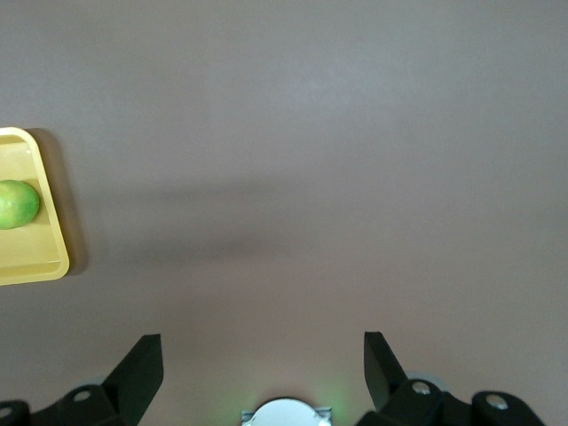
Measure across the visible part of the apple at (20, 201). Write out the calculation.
Actual size ~ 7.4 cm
Edges: (20, 181), (20, 226)
Size in the image = 226 - 181 = 45 px
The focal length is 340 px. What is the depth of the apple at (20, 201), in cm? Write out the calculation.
Depth = focal length * actual size / size in the image = 340 * 7.4 / 45 = 55.9 cm
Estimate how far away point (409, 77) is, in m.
0.542
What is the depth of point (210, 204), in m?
0.595
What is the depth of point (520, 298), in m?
0.636
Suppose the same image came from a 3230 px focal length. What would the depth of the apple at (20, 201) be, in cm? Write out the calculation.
Depth = focal length * actual size / size in the image = 3230 * 7.4 / 45 = 531.2 cm
